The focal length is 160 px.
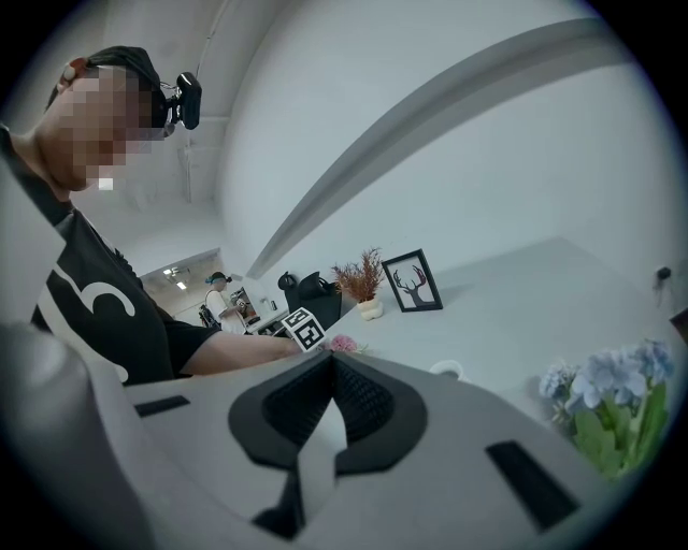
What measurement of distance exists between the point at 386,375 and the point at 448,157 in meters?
0.820

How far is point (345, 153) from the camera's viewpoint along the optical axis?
667mm

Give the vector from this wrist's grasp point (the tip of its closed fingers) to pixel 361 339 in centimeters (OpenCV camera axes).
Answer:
(8.9, 16.6, 41.1)

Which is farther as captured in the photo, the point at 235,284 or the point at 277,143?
the point at 235,284

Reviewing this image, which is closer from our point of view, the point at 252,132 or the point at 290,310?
the point at 252,132

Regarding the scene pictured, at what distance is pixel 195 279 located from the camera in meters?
3.324

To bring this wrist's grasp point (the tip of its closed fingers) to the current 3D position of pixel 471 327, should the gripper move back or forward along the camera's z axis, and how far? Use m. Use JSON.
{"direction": "forward", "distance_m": 0.201}

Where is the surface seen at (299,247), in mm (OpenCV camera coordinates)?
(-342, -245, 1429)

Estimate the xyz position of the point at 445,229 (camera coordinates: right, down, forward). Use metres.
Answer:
(0.488, -0.205, 0.638)

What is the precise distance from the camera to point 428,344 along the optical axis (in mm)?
342

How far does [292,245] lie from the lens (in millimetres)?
1485

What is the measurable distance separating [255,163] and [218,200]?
1574 millimetres

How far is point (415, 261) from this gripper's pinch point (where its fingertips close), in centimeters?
43.5

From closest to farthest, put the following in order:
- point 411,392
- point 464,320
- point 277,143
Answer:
1. point 411,392
2. point 464,320
3. point 277,143

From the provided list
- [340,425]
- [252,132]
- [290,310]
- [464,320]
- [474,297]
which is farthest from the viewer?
[290,310]

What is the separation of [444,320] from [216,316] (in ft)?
6.965

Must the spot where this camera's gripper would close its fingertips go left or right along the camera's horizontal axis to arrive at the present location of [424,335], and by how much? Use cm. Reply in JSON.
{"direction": "right", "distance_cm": 23.4}

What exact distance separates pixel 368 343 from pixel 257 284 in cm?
252.5

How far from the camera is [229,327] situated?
5.547 ft

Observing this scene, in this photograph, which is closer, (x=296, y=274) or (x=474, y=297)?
(x=474, y=297)

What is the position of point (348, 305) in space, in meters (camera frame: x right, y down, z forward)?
(0.081, 0.218, 1.130)

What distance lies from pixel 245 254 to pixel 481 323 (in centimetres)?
236.8

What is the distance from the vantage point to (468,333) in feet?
0.971

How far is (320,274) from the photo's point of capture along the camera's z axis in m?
1.343

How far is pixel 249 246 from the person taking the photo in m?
1.803

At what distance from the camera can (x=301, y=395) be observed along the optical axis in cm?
7.7

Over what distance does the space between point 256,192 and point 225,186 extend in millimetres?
1027
